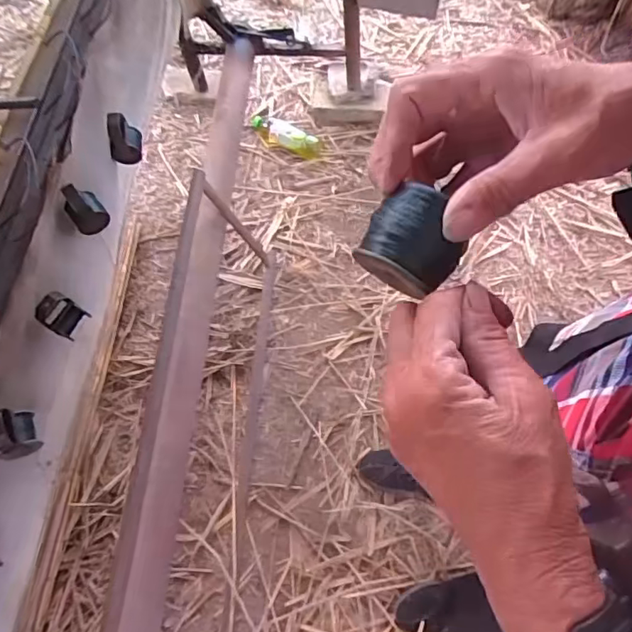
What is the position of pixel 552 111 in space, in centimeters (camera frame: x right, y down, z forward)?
(10.7, -9.3, 24.0)

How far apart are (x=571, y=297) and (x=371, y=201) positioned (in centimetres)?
56.6

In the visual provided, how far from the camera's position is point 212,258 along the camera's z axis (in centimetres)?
113.0

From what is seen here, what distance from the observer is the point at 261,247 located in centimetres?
131.7

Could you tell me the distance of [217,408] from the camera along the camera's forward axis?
4.182 feet

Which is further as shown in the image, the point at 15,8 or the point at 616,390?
the point at 15,8

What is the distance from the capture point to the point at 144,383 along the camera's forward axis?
129.5cm

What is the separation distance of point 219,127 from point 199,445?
0.740 metres

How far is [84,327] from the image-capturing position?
2.736 feet

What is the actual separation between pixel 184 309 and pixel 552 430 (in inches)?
36.61

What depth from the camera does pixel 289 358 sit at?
4.271ft

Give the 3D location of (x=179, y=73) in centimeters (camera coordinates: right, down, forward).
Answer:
(-40.9, -72.6, 158.2)

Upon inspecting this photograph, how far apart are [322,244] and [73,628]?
1046mm

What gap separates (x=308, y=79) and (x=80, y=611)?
1485 mm

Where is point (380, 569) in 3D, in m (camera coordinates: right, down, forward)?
(0.137, 0.542, 1.130)

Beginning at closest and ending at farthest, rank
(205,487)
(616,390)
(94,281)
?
1. (616,390)
2. (94,281)
3. (205,487)

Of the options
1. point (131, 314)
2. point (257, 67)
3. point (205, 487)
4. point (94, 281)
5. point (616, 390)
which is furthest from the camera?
point (257, 67)

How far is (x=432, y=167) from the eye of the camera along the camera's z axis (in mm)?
296

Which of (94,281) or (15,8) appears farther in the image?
(15,8)

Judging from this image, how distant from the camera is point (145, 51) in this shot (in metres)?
0.954

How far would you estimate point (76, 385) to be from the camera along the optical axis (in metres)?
0.838

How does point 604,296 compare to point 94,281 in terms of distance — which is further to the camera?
point 604,296

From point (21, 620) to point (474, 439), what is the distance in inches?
48.86
